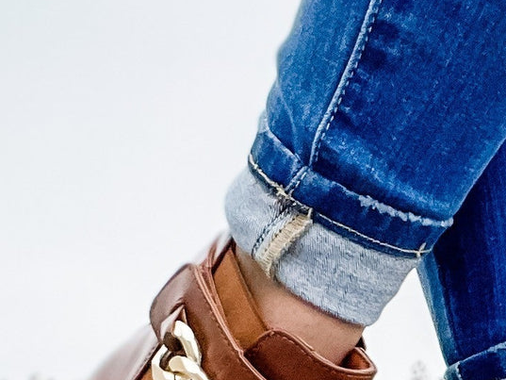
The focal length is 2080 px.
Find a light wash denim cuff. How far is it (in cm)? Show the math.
Location: (313, 253)
Edge pixels: (226, 197), (389, 303)
Apparent size = √((389 - 226)² + (303 - 197)²) = 194 px
True size ≈ 7.2 cm
Distance = focal length · true size / apparent size = 2080 · 7.2 / 194 = 77.2 cm
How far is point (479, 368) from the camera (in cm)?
86.7
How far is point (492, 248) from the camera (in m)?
0.867
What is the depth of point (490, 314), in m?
0.865
